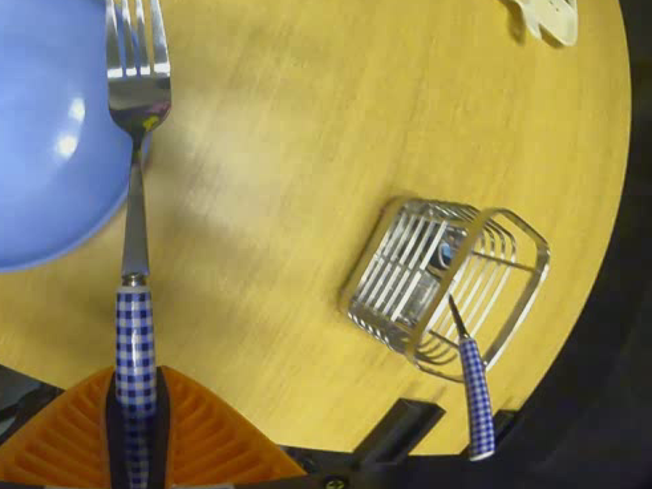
estimated depth of the point at (102, 427): 94 mm.
the point at (120, 447) z-depth: 88 mm.
camera range to the point at (190, 71): 240 mm.
the point at (384, 197) compared to the point at (61, 67), nearer: The point at (61, 67).
